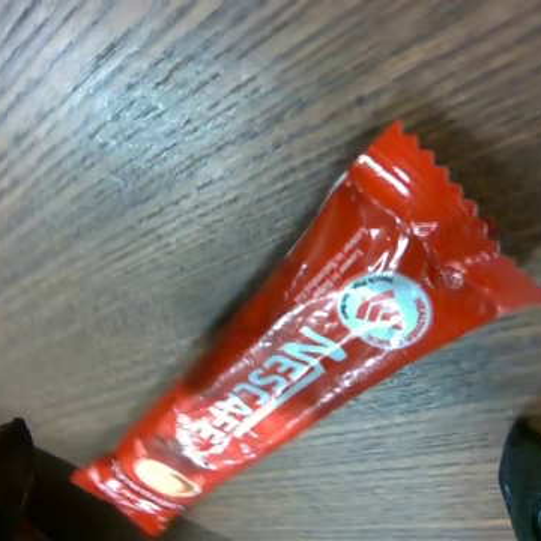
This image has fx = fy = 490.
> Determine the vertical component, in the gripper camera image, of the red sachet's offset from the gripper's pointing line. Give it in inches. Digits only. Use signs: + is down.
-1.5
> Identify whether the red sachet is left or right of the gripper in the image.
right
